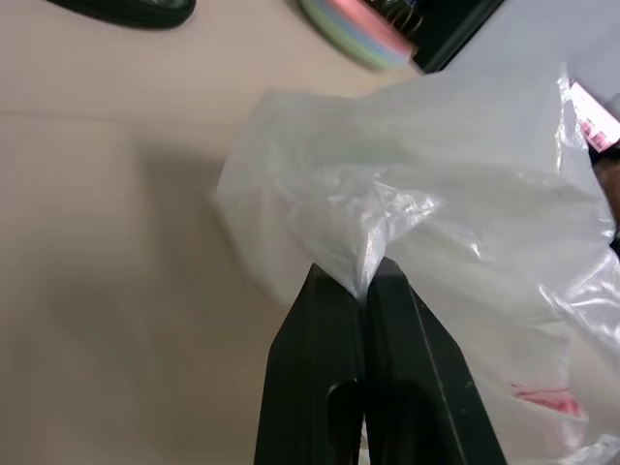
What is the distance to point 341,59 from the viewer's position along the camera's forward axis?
0.47 m

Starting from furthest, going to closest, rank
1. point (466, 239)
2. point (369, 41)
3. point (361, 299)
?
point (369, 41), point (466, 239), point (361, 299)

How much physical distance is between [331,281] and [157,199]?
140mm

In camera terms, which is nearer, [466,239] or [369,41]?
[466,239]

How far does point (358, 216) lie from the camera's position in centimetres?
8.0

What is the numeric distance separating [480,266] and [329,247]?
5.4cm

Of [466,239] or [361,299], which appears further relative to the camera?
[466,239]

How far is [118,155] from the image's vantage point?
189 mm

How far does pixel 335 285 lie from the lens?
7.3 centimetres

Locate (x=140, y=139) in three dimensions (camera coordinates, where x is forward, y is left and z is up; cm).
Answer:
(20.4, 9.0, 5.0)

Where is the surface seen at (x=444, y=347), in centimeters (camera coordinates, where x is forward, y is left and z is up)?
(6.3, -2.2, -1.9)

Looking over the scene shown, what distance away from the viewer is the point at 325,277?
0.07 meters

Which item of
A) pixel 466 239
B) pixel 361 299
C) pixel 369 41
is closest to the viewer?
pixel 361 299

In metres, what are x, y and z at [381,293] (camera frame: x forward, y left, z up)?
(0.070, -0.013, -0.011)

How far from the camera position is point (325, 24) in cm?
47.7

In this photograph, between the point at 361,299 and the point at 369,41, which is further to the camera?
the point at 369,41

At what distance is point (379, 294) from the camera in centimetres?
7.0

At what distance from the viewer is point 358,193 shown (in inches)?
3.45

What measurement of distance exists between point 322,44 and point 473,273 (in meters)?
0.44

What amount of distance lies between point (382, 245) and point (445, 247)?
36mm

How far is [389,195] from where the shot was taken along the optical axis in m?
0.09

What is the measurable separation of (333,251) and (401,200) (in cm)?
2.8
